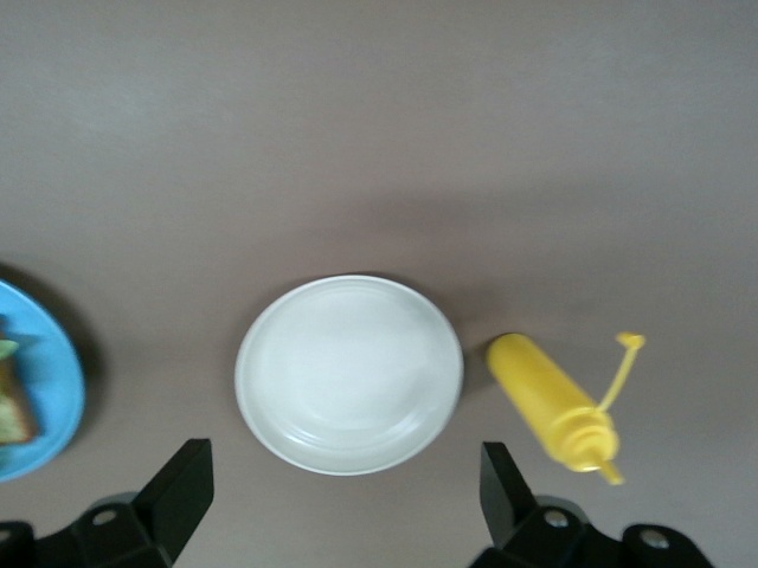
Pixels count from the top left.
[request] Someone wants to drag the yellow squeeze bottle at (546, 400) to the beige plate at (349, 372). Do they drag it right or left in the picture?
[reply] left
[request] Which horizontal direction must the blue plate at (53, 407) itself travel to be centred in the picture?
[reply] right
